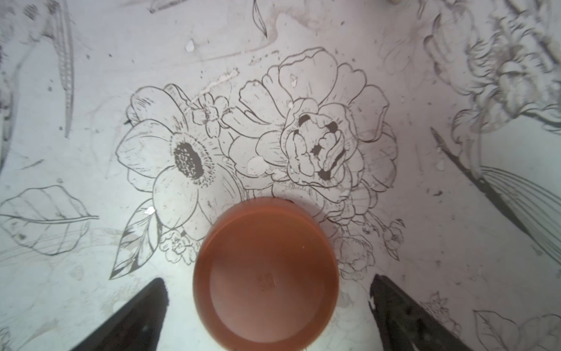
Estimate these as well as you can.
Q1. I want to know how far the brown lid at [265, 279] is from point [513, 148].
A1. 182 mm

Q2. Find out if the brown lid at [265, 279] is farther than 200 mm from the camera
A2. no

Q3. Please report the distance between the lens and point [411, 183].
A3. 144 mm

